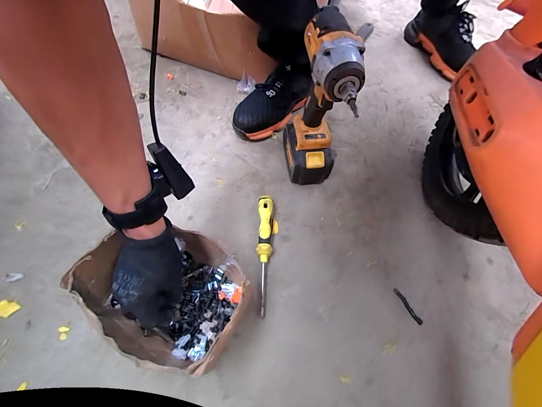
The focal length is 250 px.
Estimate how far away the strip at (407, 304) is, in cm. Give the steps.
Edge pixels: (394, 288), (421, 324)
Real span ≈ 7.4 cm
Span in the image = √((421 - 394)² + (324 - 288)²) = 45 px
Depth = focal length · real span / span in the image = 250 · 7.4 / 45 = 41.1 cm
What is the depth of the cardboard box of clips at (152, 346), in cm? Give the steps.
Edge pixels: (104, 237), (221, 353)
Real span ≈ 23.1 cm
Span in the image = √((221 - 104)² + (353 - 237)²) = 165 px
Depth = focal length · real span / span in the image = 250 · 23.1 / 165 = 35.0 cm
